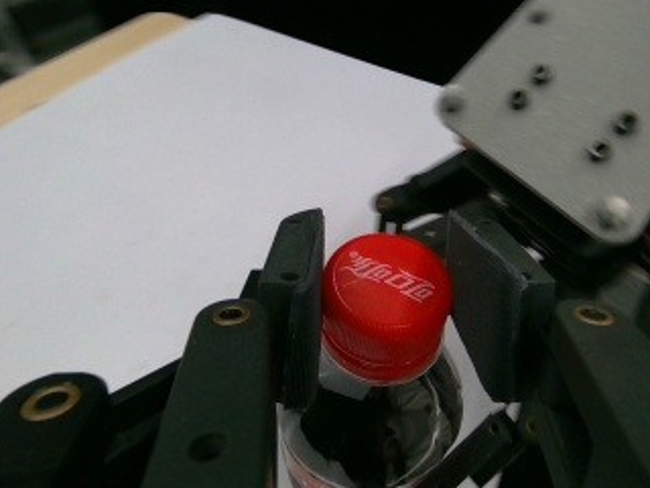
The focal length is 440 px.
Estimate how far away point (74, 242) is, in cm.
32.7
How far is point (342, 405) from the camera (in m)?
0.13
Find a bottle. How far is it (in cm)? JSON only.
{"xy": [372, 436], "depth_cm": 13.0}
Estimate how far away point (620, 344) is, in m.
0.07
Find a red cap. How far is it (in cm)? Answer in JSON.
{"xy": [386, 281], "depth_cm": 11.2}
